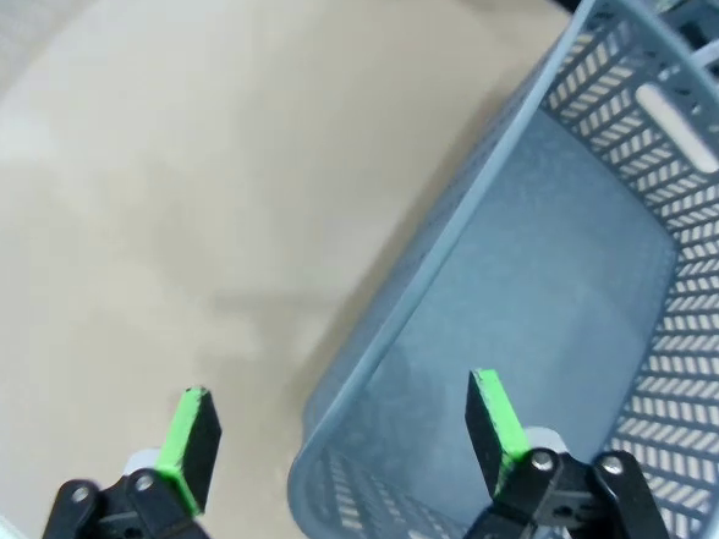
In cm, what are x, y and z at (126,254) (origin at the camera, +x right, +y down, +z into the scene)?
(-13.9, -0.9, 24.1)

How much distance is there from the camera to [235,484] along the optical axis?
0.770 ft

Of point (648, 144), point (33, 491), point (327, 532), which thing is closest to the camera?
point (327, 532)

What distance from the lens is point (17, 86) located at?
0.238m

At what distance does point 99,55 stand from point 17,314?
18.6 centimetres

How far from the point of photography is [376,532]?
0.496 feet

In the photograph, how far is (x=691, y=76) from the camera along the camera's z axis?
195 millimetres

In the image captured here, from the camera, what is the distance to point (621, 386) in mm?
286

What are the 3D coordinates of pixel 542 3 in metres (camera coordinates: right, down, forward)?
(0.166, -0.244, 0.330)

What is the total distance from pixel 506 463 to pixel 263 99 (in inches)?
9.94

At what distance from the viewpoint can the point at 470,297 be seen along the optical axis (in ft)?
0.891

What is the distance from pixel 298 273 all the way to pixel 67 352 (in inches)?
6.02

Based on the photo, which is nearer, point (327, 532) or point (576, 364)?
point (327, 532)

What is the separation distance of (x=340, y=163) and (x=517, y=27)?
0.204m

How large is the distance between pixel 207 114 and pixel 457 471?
276mm

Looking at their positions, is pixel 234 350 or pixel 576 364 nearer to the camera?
pixel 234 350

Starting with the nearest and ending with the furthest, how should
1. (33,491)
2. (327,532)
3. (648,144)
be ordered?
(327,532), (33,491), (648,144)

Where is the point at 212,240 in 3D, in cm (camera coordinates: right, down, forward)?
(-8.7, -1.7, 25.2)

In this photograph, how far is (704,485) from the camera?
17.4cm

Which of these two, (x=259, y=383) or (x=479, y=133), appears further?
(x=479, y=133)

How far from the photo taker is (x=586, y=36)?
0.732 feet

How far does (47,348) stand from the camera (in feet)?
0.733

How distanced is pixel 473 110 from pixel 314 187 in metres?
0.129
